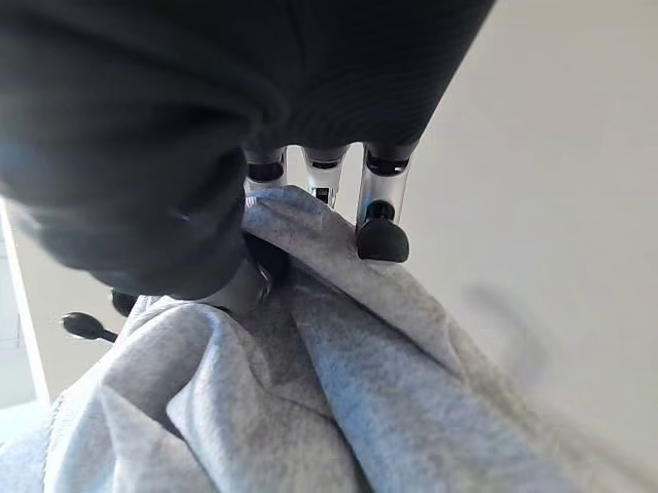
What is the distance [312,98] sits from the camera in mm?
69

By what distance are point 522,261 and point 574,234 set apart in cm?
7.4

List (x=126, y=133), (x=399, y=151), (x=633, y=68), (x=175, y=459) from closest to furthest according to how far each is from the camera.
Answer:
(x=126, y=133), (x=175, y=459), (x=399, y=151), (x=633, y=68)

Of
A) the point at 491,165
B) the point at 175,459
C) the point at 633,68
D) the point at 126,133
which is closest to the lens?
the point at 126,133

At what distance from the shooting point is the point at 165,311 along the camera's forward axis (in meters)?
0.095

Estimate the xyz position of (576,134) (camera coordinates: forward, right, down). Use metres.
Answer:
(0.444, 0.360, -0.176)

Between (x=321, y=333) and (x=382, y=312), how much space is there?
1.9 centimetres

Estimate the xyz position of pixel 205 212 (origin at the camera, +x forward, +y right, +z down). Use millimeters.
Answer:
(65, -22, -10)

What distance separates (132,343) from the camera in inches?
3.48

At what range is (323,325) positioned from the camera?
9.5cm

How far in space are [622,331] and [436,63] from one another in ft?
1.842

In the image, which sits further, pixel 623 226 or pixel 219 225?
pixel 623 226

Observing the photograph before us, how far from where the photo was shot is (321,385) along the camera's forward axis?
86 mm

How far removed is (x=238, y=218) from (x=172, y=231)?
0.017m

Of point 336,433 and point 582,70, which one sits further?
point 582,70

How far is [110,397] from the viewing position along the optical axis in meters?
0.080

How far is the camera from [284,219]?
104 millimetres

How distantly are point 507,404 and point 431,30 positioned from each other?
3.21 inches

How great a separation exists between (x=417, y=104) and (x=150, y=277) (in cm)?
7.2

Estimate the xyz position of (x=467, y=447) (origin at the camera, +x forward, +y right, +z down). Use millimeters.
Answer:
(71, 34, 41)

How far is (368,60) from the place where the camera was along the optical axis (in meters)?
0.059

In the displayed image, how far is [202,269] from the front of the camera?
0.251 ft
